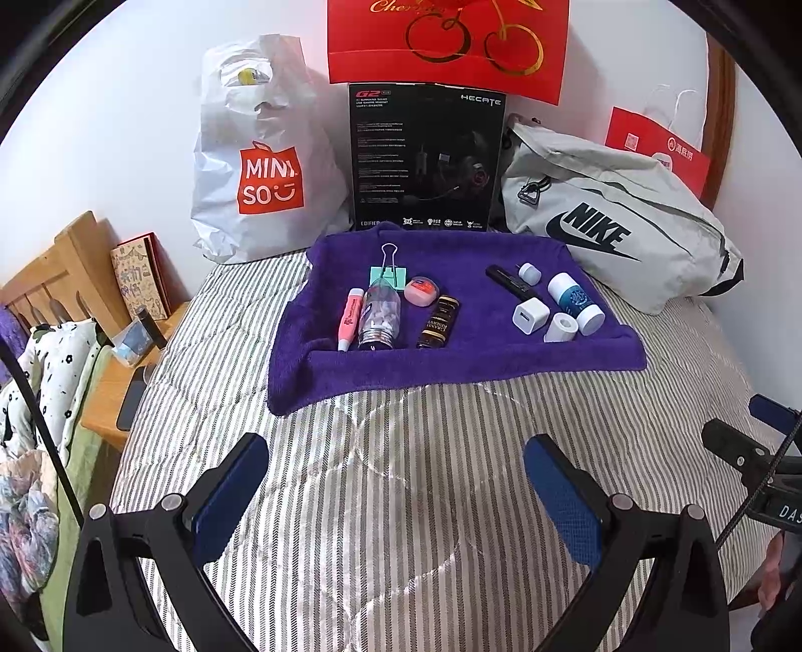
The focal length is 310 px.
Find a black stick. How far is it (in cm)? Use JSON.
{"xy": [509, 281], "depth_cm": 34.9}
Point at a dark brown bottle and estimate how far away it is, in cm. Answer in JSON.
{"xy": [440, 321], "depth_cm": 30.3}
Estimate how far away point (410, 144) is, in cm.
35.2
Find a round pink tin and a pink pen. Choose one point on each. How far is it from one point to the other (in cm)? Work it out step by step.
Round pink tin: pixel (421, 291), depth ≈ 32.2 cm
Pink pen: pixel (351, 319), depth ≈ 30.4 cm
Gap in the image plane ≈ 7.8 cm
Depth gap = 32.2 − 30.4 = 1.8 cm
Straight-line distance = √(gap in the image plane² + depth gap²) = √(7.8² + 1.8²) = 8.0 cm
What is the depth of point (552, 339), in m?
0.29
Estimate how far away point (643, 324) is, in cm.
32.8
